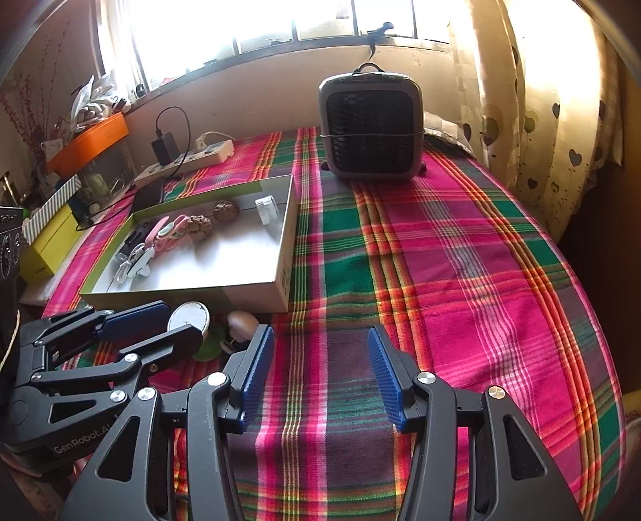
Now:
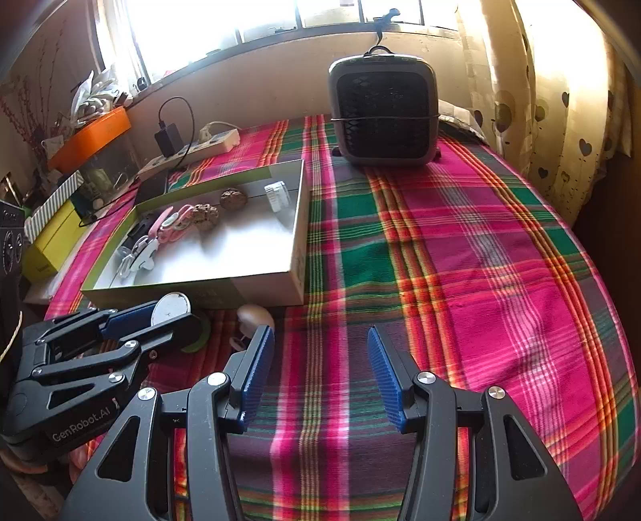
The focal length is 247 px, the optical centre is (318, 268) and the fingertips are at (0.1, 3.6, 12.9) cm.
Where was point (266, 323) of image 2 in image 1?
[260, 326]
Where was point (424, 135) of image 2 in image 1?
[409, 151]
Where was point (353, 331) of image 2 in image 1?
[333, 337]
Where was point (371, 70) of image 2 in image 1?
[360, 89]
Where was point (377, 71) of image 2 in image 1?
[365, 89]
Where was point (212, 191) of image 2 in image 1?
[206, 202]
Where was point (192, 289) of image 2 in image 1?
[187, 296]
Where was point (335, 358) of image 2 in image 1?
[316, 361]
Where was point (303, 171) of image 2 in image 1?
[291, 186]
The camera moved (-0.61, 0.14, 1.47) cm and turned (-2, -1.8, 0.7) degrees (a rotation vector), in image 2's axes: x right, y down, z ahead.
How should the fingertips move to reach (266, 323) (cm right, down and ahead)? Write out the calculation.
Match in image 1: (260, 326)
Lens distortion: small
Without the rotation = (260, 326) rotated by (2, 1.8, -0.7) degrees = (269, 317)
Disparity in y = 317 - 323 = -6 px, too small to triangulate
Depth by eye ≈ 13.9 cm
Right of the camera ≈ -3.1 cm
Down from the camera ≈ 3.2 cm
Offset = (right, down, depth) - fingertips = (-3.1, 3.2, 13.9) - (0.1, 3.6, 12.9) = (-3.2, -0.4, 1.0) cm
If I closed now, would that point be between the fingertips? maybe
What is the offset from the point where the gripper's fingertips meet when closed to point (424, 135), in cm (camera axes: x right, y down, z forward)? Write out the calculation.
Match in image 1: (409, 151)
Lens distortion: too large to triangulate
Depth by eye ≈ 21.3 cm
Right of the camera ≈ 11.1 cm
Down from the camera ≈ -13.9 cm
Offset = (right, down, depth) - fingertips = (11.1, -13.9, 21.3) - (0.1, 3.6, 12.9) = (11.0, -17.5, 8.4) cm
If I closed now, would that point be between the fingertips? no
